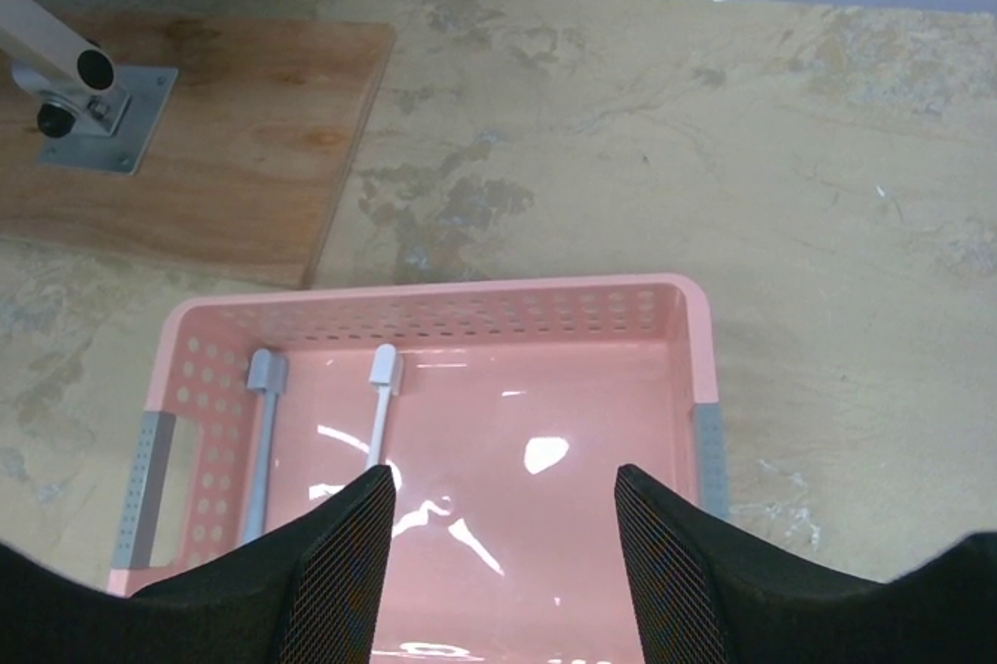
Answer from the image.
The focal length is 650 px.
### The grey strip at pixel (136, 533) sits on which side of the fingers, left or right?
I'm going with left.

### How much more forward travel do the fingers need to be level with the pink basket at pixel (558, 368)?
Still 0.187 metres.

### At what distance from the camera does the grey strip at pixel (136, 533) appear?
Somewhere near 0.324 metres.

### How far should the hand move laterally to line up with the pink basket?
About 0.031 metres right.

